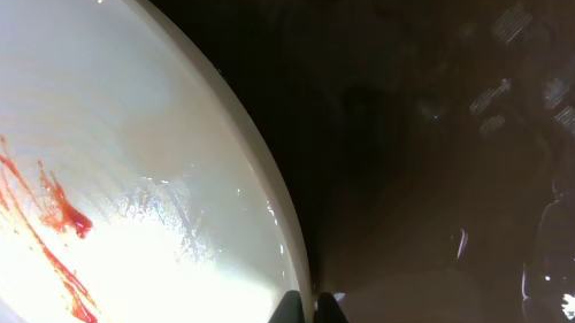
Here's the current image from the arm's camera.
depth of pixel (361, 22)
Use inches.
Its depth is about 3.0 in.
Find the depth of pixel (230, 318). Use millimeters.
About 122 mm.
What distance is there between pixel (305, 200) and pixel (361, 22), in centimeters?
4.5 cm or so.
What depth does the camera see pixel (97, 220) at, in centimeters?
Somewhere near 12.8 cm.
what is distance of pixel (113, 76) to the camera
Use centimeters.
The depth is 10.2 cm.
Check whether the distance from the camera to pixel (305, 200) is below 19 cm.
Yes.
